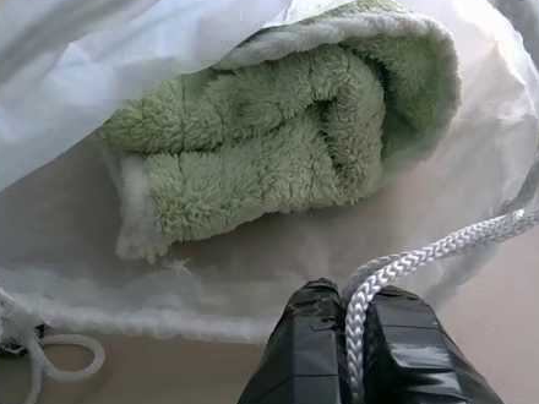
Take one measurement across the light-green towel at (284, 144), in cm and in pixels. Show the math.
True size ≈ 5.5 cm
Edge pixels: (250, 39), (305, 208)
Apparent size = √((305 - 250)² + (208 - 39)²) = 178 px
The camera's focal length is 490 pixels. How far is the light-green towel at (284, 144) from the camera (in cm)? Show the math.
Distance from the camera = focal length · true size / apparent size = 490 · 5.5 / 178 = 15.1 cm
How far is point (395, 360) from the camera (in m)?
0.06
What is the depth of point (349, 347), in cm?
7.1
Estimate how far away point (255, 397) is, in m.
0.06
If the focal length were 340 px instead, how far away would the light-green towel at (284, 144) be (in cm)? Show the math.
Distance from the camera = focal length · true size / apparent size = 340 · 5.5 / 178 = 10.5 cm
